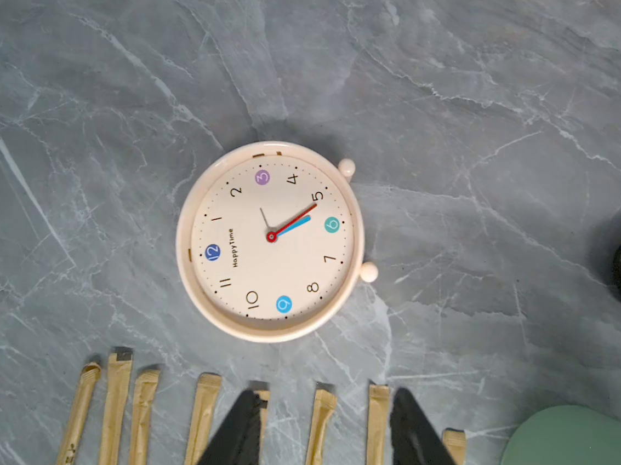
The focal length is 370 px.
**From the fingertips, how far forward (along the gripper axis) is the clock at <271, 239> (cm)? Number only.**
14

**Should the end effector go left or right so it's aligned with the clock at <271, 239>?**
left

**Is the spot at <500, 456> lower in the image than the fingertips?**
yes

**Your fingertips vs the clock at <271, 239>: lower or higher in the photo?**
lower

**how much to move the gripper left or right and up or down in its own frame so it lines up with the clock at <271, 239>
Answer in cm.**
4 left; 4 down

